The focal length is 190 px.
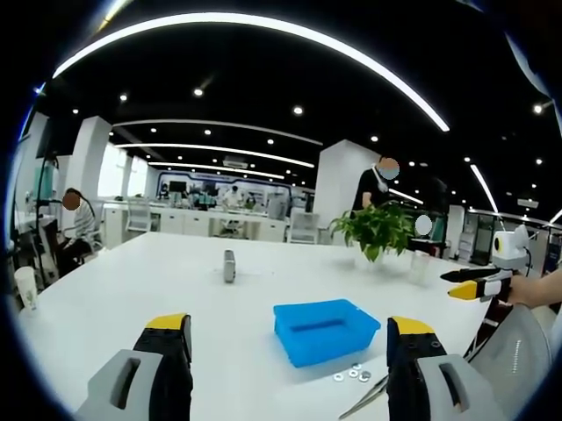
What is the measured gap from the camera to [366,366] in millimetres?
222

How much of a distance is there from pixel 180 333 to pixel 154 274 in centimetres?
48.9

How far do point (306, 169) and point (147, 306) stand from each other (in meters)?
5.396

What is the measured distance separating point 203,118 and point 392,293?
159.89 inches

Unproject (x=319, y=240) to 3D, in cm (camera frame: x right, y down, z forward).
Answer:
(48.8, 20.4, 324.3)

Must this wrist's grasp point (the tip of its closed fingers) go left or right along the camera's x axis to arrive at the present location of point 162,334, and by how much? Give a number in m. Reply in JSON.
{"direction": "left", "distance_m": 0.070}

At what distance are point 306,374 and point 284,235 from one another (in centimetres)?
283.3

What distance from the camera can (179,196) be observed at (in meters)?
4.726

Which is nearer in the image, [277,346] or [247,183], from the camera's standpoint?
[277,346]

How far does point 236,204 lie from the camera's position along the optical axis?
16.984 ft

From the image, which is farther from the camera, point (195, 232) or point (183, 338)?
point (195, 232)

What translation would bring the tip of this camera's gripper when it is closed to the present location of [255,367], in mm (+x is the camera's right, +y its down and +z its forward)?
(-55, 142, 96)

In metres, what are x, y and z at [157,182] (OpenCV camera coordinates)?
(-4.566, -1.586, 4.977)

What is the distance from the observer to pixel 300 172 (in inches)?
209.24

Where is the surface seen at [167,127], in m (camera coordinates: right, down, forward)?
(-2.902, -2.380, 3.122)

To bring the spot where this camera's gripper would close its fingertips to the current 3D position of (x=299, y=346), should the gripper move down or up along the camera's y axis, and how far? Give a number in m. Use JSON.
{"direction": "down", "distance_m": 0.100}

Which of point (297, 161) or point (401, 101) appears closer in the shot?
point (401, 101)

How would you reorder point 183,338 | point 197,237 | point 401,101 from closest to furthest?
point 183,338 < point 197,237 < point 401,101

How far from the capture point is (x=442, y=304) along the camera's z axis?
0.430 metres

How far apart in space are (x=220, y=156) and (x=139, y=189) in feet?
9.884

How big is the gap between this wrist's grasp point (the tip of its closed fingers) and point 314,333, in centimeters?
24.5

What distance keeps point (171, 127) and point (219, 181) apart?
2284 millimetres

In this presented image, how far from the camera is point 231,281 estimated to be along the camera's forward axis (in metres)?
0.503

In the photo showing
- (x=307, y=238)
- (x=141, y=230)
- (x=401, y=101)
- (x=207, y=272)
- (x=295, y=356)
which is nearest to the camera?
(x=295, y=356)

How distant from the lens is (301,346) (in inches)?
8.42

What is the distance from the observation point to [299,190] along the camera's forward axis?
5.417 meters

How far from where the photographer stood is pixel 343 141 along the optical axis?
317.6 centimetres
